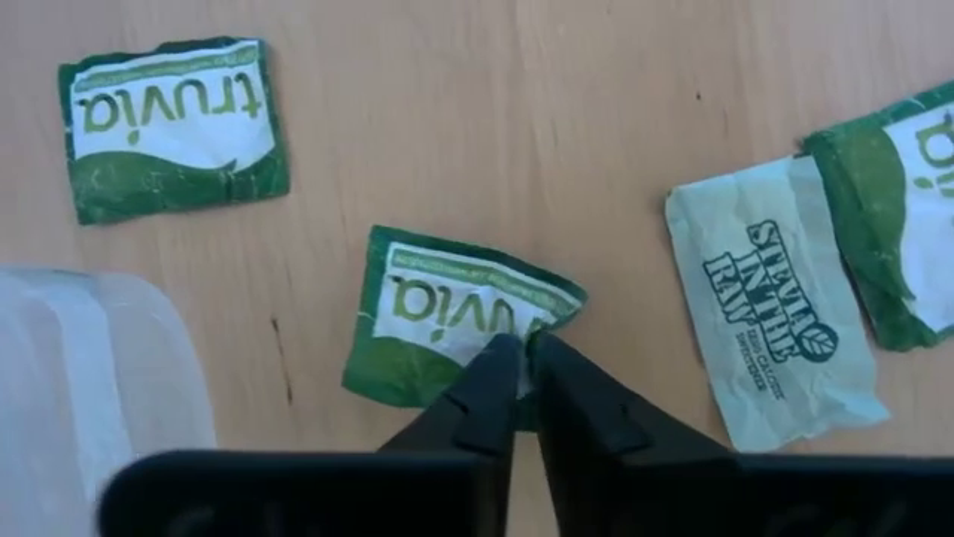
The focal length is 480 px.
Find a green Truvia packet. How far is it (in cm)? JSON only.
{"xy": [170, 117], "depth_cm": 11.5}
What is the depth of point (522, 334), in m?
0.106
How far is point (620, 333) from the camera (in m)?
0.108
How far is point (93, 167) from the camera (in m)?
0.116
